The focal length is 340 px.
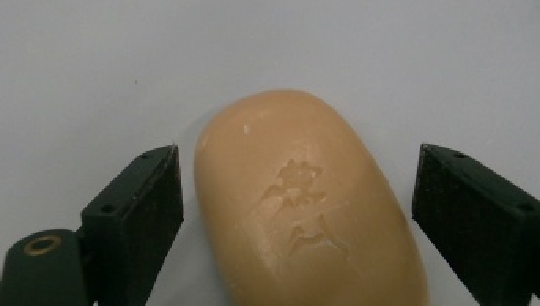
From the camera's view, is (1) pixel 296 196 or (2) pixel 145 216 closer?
(2) pixel 145 216

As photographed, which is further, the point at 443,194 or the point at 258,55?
the point at 258,55

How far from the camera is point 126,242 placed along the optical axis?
6.5 centimetres

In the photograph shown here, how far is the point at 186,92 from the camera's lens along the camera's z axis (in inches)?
5.46

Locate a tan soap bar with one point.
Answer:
(307, 218)

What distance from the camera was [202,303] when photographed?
0.363 ft

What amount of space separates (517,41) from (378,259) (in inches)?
5.05

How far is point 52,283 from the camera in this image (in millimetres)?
54

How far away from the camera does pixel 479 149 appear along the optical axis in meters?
0.134

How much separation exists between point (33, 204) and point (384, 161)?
13.0cm

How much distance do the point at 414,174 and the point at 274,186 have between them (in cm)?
6.0

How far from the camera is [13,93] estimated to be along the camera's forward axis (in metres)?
0.136

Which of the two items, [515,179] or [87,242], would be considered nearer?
[87,242]

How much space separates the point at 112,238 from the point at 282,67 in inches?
4.03

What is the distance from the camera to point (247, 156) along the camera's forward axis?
10.6 centimetres

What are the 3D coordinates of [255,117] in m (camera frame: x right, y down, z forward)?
(-0.005, -0.012, 0.112)

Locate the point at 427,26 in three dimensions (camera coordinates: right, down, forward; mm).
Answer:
(72, -58, 155)

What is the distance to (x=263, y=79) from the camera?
0.142 m
